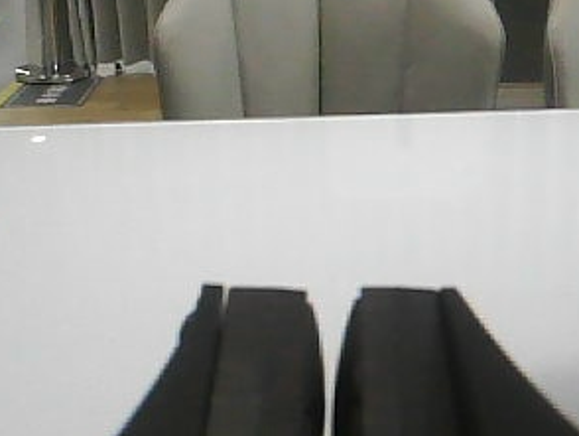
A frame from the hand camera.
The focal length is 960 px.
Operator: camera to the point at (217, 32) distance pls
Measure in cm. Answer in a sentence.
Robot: The camera is separated from the point at (217, 32) by 133.8 cm.
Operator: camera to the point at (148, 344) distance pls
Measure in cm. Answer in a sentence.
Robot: The camera is separated from the point at (148, 344) by 54.9 cm.
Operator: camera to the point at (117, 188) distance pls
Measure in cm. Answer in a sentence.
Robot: The camera is separated from the point at (117, 188) by 76.9 cm.
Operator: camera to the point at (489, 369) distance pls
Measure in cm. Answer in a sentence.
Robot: The camera is separated from the point at (489, 369) by 9.9 cm.
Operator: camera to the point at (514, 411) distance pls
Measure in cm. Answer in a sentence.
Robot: The camera is separated from the point at (514, 411) by 9.1 cm.
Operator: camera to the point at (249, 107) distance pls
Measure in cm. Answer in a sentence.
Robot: The camera is separated from the point at (249, 107) by 139.2 cm.
